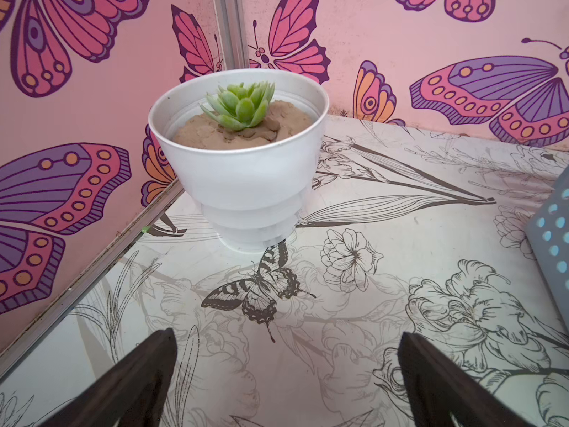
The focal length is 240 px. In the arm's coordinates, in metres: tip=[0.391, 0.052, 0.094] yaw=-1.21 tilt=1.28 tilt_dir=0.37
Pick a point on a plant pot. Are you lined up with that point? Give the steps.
Plant pot: at (248, 187)
Where the gripper would land, going straight down: (290, 396)
Error right in the picture: about -0.025 m
Error up in the picture: about 0.086 m
Picture right, in the arm's axes = (cos(yaw), sin(yaw)) = (cos(-1.21), sin(-1.21)) = (0.353, -0.936)
Picture up, in the arm's axes = (-sin(yaw), cos(yaw)) = (0.936, 0.353)
Move = error right * picture right + error up * picture up = -0.025 * (0.353, -0.936) + 0.086 * (0.936, 0.353) = (0.072, 0.054) m
Target = tip + move = (0.391, 0.052) + (0.072, 0.054) = (0.463, 0.106) m
Length of the move = sqrt(0.072^2 + 0.054^2) = 0.090 m
Lined up (within 0.02 m)? 0.090 >= 0.02, so no
